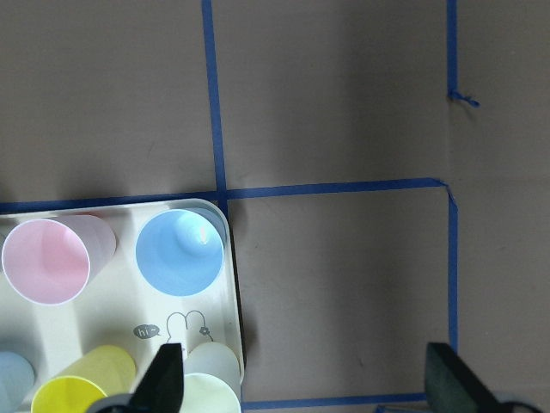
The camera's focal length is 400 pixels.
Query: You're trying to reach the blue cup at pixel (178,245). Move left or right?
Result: Left
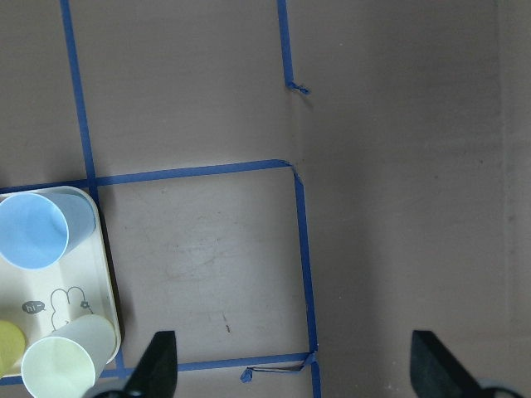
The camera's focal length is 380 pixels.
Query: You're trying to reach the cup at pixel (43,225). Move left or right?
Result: Left
